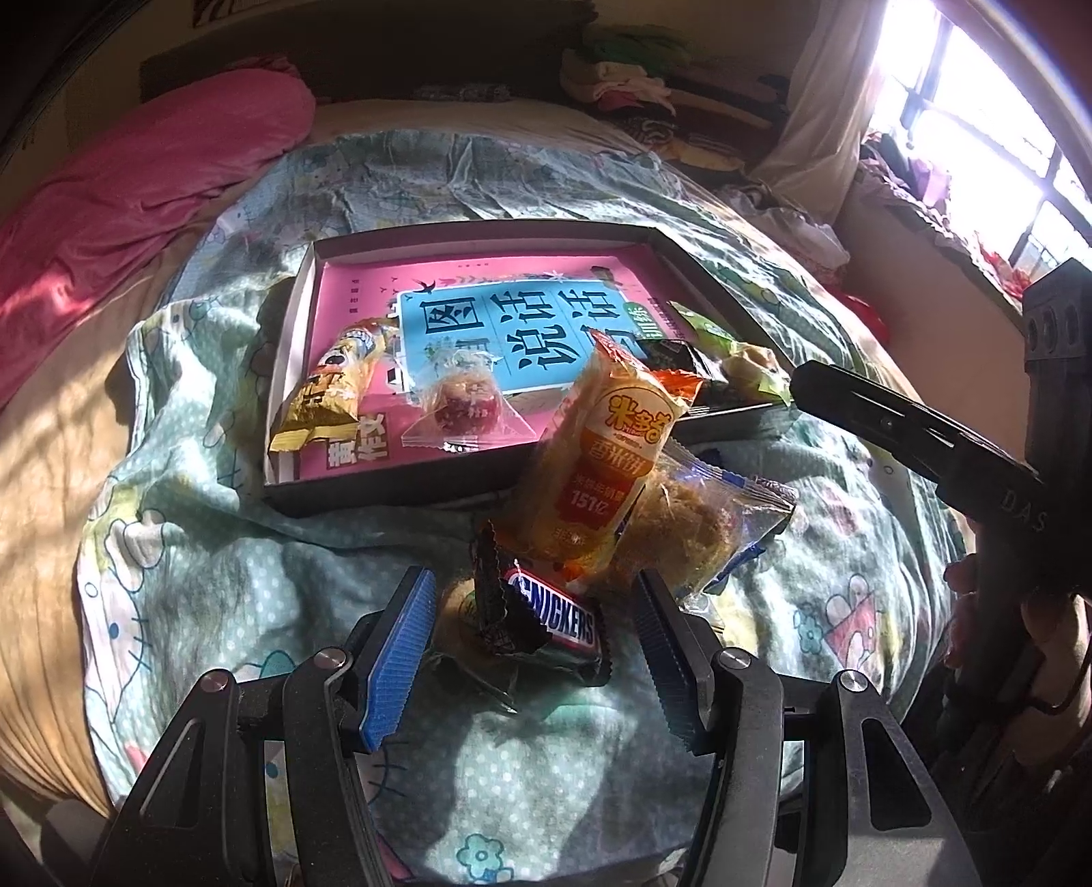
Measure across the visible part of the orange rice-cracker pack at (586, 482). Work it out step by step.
True size: about 8.3 cm
Endpoints: (550, 561), (641, 364)
Size in pixels = sqrt((641 - 550)^2 + (561 - 364)^2) = 217 px
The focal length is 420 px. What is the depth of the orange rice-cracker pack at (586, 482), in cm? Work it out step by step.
Depth = focal length * true size / size in pixels = 420 * 8.3 / 217 = 16.1 cm
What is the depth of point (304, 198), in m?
0.378
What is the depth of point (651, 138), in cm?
116.0
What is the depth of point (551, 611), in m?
0.127
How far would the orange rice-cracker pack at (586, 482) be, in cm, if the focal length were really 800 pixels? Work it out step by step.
Depth = focal length * true size / size in pixels = 800 * 8.3 / 217 = 30.6 cm
